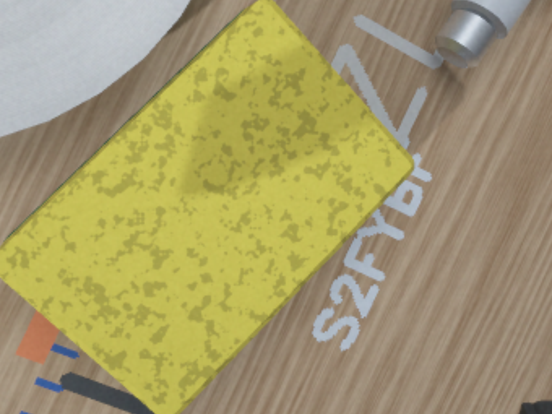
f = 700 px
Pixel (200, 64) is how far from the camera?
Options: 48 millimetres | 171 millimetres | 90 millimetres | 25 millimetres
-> 171 millimetres
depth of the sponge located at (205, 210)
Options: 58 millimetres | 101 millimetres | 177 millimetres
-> 177 millimetres
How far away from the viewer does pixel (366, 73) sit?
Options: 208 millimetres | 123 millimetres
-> 208 millimetres
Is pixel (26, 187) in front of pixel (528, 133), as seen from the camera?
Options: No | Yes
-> Yes
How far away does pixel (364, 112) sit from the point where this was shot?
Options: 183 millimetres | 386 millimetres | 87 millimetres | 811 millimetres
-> 183 millimetres
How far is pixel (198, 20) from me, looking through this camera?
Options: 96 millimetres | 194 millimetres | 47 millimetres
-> 194 millimetres
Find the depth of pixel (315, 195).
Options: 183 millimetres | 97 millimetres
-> 183 millimetres
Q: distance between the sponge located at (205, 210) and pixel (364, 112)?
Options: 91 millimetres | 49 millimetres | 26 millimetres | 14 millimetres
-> 49 millimetres
